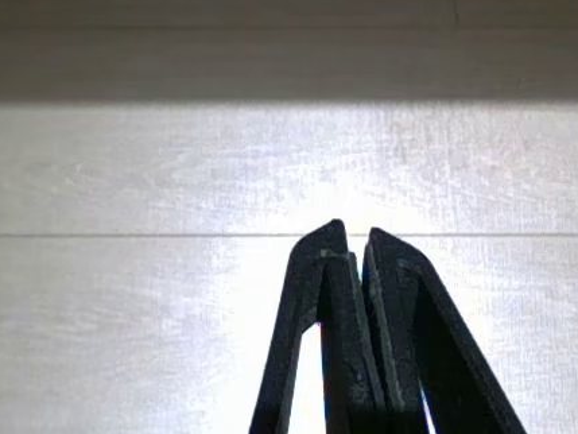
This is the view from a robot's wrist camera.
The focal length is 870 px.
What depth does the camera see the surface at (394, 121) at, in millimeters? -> about 752 millimeters
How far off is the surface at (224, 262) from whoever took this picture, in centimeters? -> about 71.2 centimeters
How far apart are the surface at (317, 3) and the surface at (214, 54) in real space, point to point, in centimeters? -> about 10.3 centimeters
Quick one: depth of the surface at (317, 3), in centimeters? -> about 79.4 centimeters
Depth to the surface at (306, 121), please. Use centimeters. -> about 75.3 centimeters
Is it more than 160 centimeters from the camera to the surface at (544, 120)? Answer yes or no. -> no
